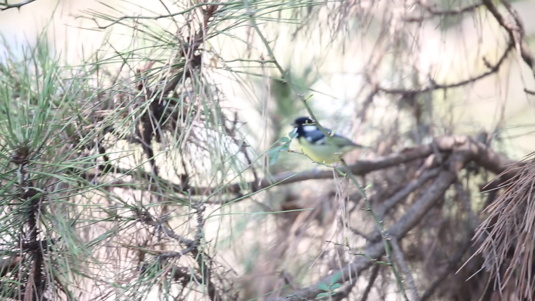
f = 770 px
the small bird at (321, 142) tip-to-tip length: 10.0 centimetres.
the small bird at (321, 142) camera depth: 104.4 centimetres.
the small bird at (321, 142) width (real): 4.6 centimetres.
